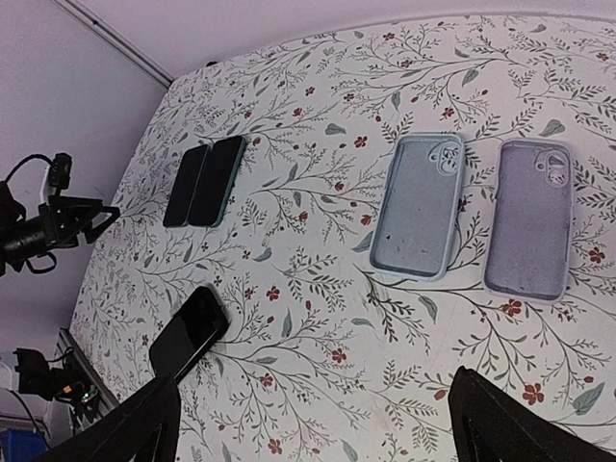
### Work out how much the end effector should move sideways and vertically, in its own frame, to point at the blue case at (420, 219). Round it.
Right by 10 cm / down by 3 cm.

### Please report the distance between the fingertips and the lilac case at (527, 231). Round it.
Approximately 24 cm.

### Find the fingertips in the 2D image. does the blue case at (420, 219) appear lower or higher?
Higher.

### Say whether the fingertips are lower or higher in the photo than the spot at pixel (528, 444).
Higher.

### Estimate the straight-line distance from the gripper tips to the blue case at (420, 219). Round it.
Approximately 24 cm.

